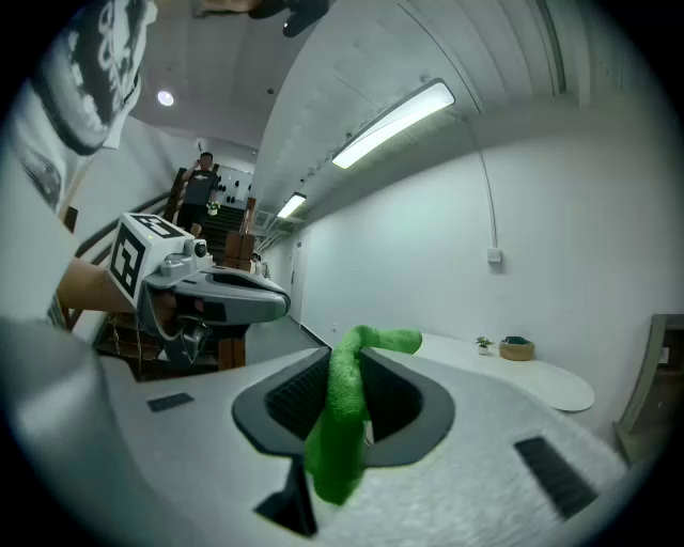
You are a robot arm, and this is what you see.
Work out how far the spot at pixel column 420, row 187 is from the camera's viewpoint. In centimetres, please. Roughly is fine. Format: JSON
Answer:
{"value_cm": 133}
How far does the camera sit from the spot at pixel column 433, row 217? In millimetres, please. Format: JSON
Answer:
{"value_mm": 1212}
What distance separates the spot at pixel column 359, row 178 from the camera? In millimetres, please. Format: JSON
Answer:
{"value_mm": 2135}
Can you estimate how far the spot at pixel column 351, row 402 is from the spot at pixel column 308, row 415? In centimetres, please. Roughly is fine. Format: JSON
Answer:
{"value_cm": 3}
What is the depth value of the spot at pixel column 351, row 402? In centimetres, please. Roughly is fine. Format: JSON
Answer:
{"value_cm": 8}
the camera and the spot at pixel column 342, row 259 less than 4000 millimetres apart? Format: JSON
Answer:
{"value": true}
